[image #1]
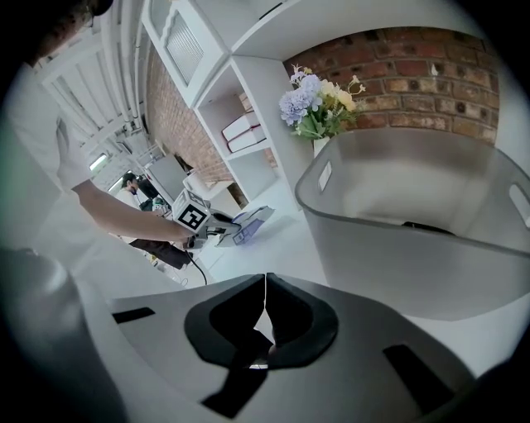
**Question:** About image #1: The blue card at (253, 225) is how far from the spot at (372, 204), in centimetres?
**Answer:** 34.5 centimeters

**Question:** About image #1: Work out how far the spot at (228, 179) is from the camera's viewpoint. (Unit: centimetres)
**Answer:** 133.2 centimeters

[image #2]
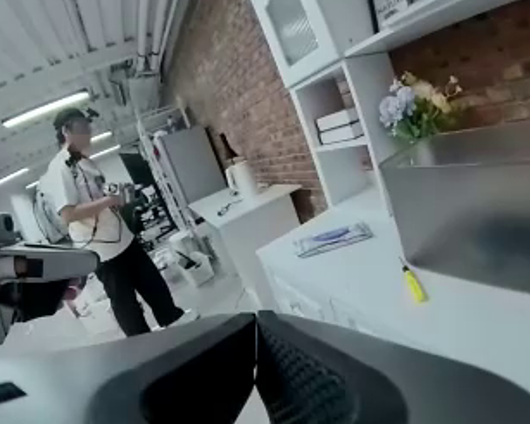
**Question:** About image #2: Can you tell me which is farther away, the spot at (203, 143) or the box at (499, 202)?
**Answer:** The spot at (203, 143)

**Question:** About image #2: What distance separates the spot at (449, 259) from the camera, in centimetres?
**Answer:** 44.1 centimeters

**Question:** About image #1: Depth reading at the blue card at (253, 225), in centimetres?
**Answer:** 38.5 centimeters

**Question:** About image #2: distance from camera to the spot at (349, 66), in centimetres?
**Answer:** 66.5 centimeters

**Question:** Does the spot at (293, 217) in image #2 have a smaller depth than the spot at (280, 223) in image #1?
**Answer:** No

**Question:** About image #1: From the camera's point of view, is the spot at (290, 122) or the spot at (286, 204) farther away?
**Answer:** The spot at (286, 204)

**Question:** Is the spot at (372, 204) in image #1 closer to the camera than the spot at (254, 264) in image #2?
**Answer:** Yes

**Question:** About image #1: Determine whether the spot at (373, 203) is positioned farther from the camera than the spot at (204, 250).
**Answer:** No

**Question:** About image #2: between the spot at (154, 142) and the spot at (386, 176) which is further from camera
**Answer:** The spot at (154, 142)

